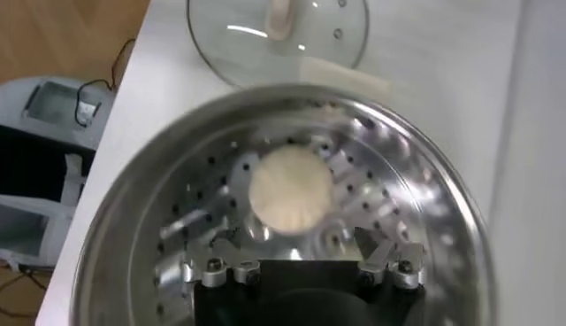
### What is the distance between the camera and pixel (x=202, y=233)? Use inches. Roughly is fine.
About 10 in from the camera.

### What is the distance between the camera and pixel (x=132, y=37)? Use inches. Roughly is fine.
About 45 in from the camera.

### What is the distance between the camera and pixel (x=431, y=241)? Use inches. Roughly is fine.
About 10 in from the camera.

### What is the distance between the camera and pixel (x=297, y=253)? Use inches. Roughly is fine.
About 11 in from the camera.

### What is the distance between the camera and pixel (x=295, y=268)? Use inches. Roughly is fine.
About 6 in from the camera.

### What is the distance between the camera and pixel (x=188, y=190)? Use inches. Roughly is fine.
About 10 in from the camera.

